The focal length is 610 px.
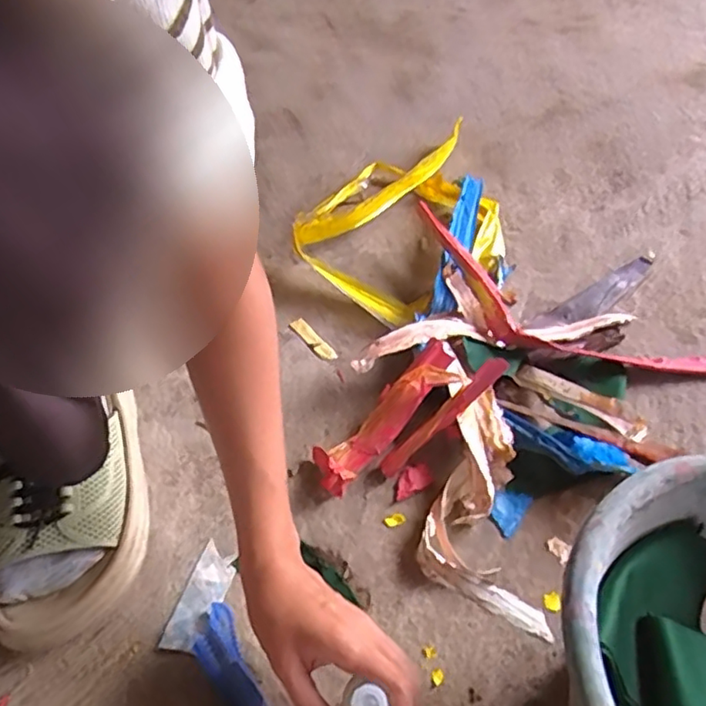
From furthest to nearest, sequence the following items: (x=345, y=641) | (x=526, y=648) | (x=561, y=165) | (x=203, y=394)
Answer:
(x=561, y=165) > (x=526, y=648) > (x=203, y=394) > (x=345, y=641)

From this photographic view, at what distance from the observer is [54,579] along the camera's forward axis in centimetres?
42.1

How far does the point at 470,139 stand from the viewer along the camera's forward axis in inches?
34.77

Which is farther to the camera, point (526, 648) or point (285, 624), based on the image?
point (526, 648)

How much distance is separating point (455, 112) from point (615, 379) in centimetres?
53.1

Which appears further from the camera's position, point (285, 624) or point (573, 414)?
point (573, 414)

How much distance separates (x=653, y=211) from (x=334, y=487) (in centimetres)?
56.2

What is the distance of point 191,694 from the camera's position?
411 mm

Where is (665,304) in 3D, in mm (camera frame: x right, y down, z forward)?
(345, -53, 670)

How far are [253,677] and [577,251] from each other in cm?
57.0

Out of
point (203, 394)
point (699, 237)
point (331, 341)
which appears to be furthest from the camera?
point (699, 237)

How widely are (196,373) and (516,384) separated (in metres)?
0.319

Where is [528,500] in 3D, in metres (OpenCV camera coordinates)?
(0.149, 0.126, 0.517)

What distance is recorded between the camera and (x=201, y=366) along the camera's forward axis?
389 millimetres

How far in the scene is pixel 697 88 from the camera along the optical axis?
976 millimetres

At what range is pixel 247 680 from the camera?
1.335 feet

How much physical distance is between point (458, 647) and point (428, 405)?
211 mm

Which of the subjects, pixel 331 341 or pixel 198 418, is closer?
pixel 198 418

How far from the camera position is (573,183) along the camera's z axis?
2.694 feet

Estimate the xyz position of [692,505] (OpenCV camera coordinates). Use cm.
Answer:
(21.4, 9.6, 38.2)

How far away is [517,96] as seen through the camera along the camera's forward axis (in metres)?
0.950

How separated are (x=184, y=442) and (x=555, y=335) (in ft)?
1.267

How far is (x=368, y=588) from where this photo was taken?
1.521ft
